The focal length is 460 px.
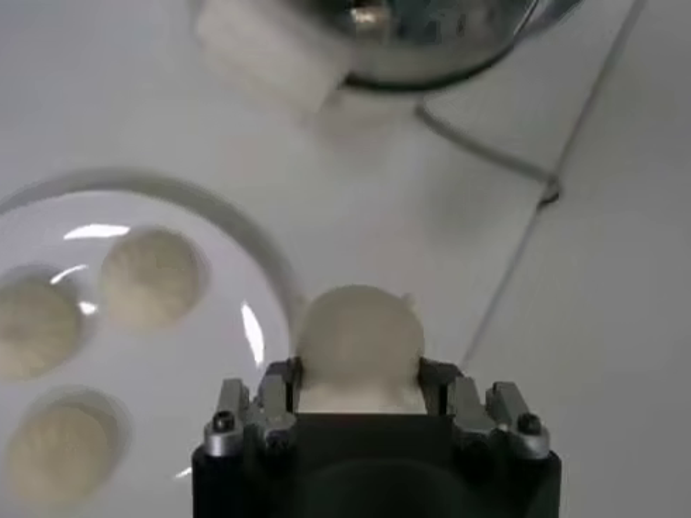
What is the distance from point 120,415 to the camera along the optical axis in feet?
1.431

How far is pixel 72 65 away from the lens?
16.56 inches

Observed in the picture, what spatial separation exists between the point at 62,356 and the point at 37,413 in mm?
56

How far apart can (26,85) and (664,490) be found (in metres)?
0.921

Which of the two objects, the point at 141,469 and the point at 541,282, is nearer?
the point at 141,469

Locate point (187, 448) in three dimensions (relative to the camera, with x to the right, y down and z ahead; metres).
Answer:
(-0.157, 0.189, 0.455)

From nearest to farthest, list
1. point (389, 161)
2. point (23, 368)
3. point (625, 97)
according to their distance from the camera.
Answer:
point (23, 368) < point (389, 161) < point (625, 97)

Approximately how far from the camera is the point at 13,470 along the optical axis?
41.1cm

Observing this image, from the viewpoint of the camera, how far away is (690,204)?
651 mm

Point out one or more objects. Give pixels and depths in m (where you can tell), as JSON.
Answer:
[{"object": "plate", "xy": [210, 330], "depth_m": 0.456}, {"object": "held baozi", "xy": [363, 345]}]

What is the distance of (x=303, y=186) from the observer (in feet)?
1.593

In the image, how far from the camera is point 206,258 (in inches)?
17.86

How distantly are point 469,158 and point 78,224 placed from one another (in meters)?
0.419

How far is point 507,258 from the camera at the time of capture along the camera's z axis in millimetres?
562

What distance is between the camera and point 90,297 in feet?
1.392

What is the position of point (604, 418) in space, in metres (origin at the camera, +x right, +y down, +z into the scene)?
(0.347, 0.214, 0.617)

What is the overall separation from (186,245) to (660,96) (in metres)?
0.643

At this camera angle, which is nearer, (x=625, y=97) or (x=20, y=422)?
(x=20, y=422)
